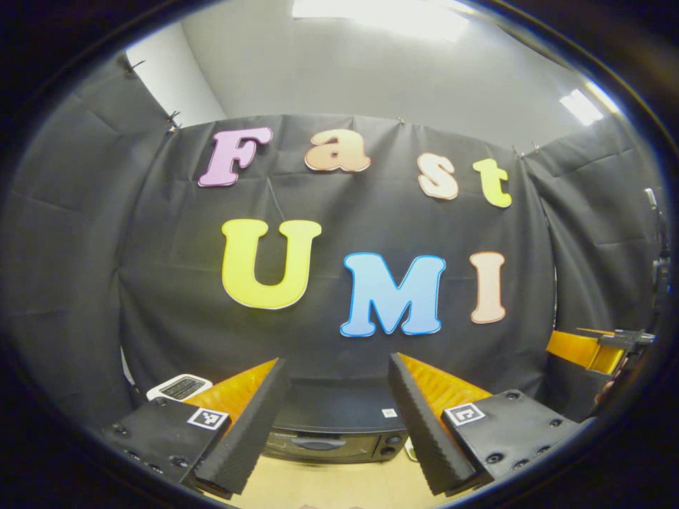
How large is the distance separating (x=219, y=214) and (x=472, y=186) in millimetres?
1109

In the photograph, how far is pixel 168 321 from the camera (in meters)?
0.651

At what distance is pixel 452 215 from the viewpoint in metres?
0.842

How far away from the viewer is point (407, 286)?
76.7 centimetres

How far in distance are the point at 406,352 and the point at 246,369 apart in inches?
23.02

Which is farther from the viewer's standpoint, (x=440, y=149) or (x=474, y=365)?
(x=440, y=149)

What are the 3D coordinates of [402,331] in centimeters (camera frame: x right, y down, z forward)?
(22.6, 30.7, 73.8)

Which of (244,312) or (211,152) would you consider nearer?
(244,312)

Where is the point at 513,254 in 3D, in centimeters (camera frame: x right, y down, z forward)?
(80.3, -0.2, 81.4)

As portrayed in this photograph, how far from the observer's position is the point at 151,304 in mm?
638

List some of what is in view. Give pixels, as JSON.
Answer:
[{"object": "wooden table", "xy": [332, 484]}, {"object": "electric oven", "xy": [335, 431]}]

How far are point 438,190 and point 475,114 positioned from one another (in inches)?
72.66

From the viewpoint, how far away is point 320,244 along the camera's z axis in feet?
2.580

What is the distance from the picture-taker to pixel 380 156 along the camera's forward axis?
0.881m

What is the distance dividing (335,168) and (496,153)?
0.959 meters

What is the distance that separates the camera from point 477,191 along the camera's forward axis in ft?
2.896

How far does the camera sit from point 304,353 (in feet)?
2.306
